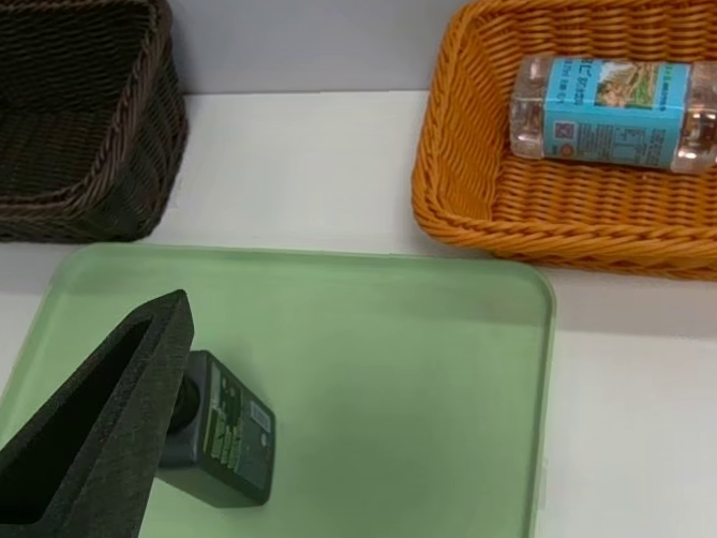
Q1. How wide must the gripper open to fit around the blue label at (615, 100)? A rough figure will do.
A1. About 8 cm

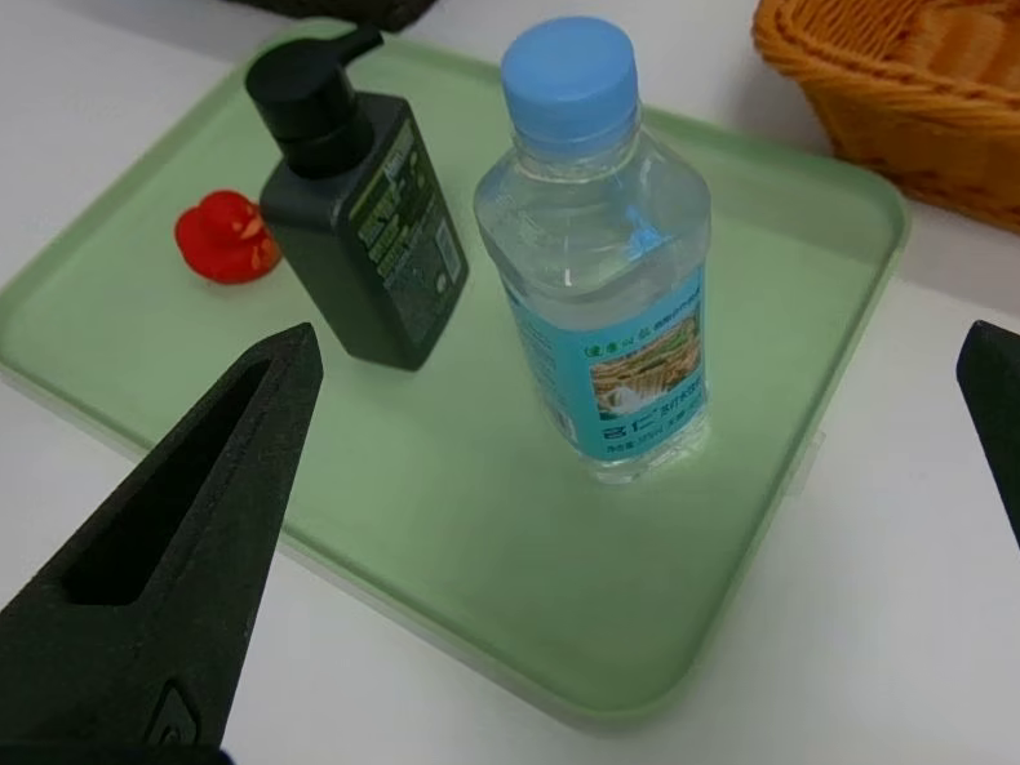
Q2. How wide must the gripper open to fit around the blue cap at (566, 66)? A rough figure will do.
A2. About 3 cm

